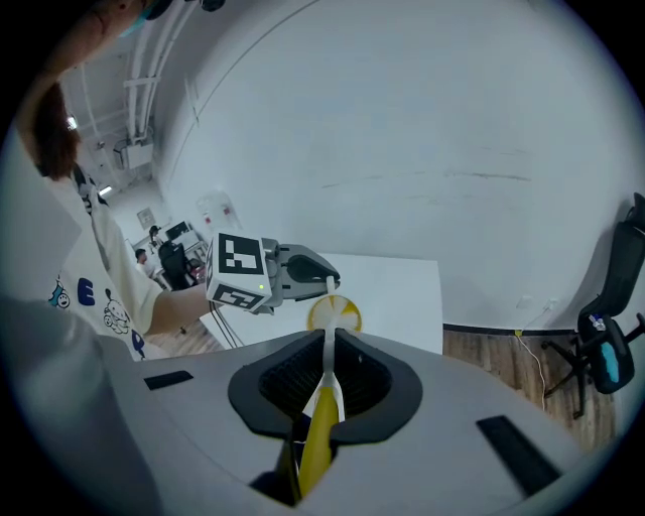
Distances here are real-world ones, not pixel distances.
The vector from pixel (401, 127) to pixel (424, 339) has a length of 0.761 m.
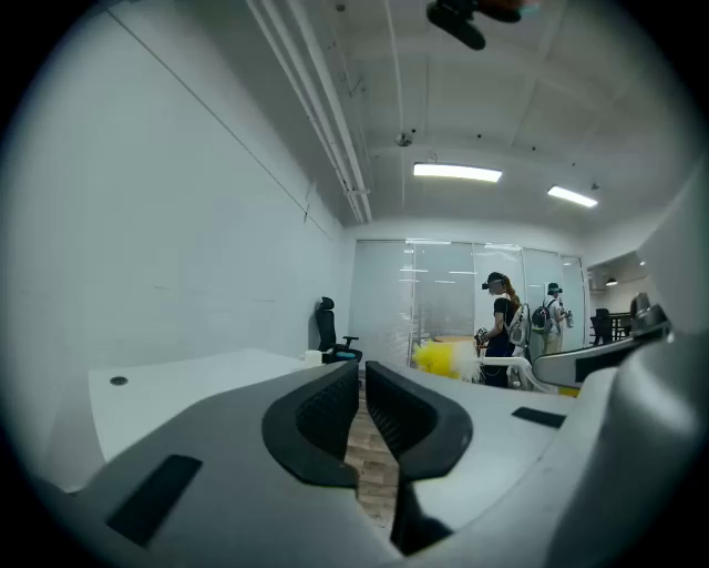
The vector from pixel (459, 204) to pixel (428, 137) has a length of 1.468 m.
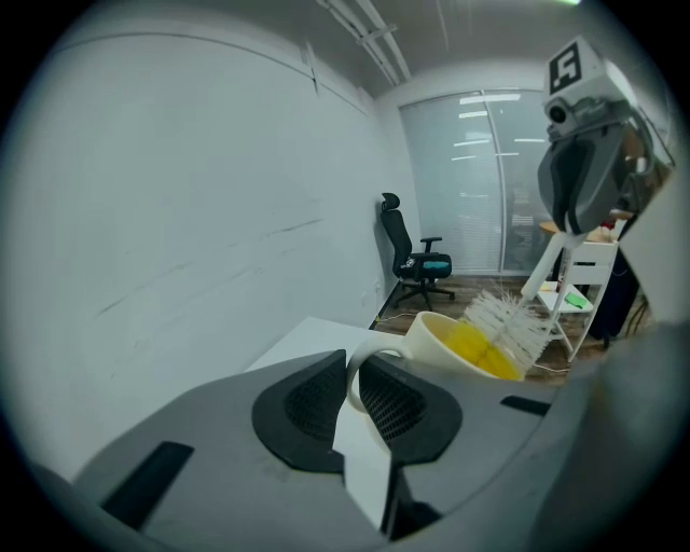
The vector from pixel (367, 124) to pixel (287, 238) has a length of 1.674 m.
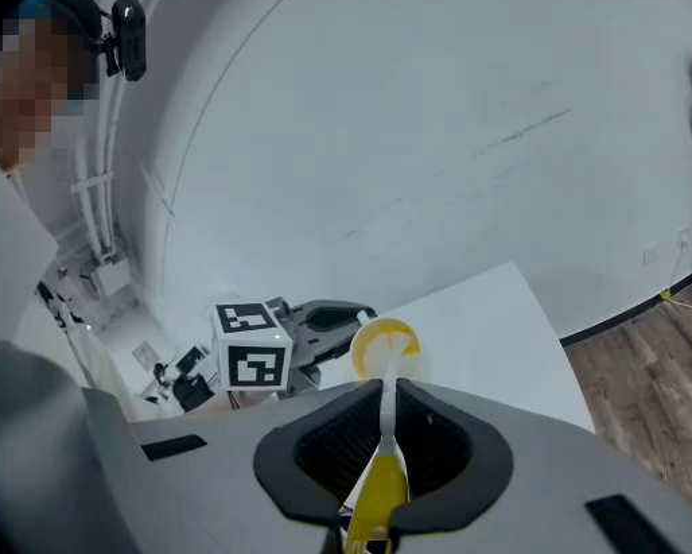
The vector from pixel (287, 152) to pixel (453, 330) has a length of 0.917 m.
